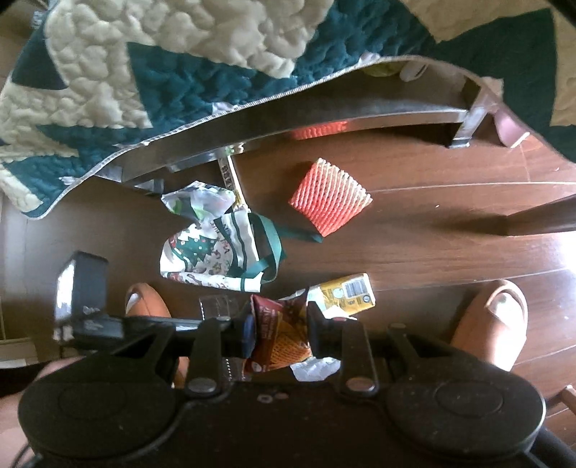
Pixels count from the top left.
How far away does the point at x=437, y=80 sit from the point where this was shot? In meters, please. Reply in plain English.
In camera coordinates, the point at x=437, y=80 has a depth of 0.24 meters.
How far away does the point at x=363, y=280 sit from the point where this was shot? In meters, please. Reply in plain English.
In camera coordinates, the point at x=363, y=280 has a depth of 0.33 meters.
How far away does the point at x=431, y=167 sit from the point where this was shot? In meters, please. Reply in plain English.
In camera coordinates, the point at x=431, y=167 has a depth of 0.34 meters.
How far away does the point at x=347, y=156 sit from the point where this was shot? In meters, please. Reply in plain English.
In camera coordinates, the point at x=347, y=156 has a depth of 0.39 meters.
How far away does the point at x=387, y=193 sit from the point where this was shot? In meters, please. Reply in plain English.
In camera coordinates, the point at x=387, y=193 has a depth of 0.36 meters.
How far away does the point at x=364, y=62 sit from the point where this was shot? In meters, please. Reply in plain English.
In camera coordinates, the point at x=364, y=62 has a depth of 0.19 meters.
